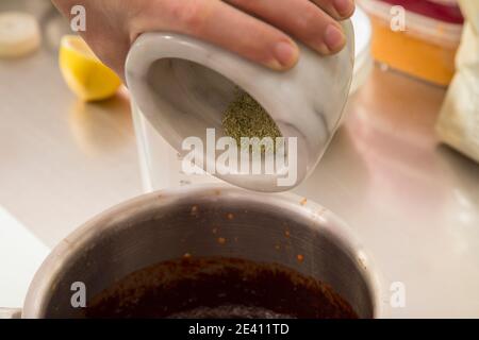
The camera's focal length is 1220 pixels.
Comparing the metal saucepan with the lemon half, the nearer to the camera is the metal saucepan.
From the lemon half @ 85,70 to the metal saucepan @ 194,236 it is 31.2 centimeters.
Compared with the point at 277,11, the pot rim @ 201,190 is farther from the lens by 9.4 centimeters.
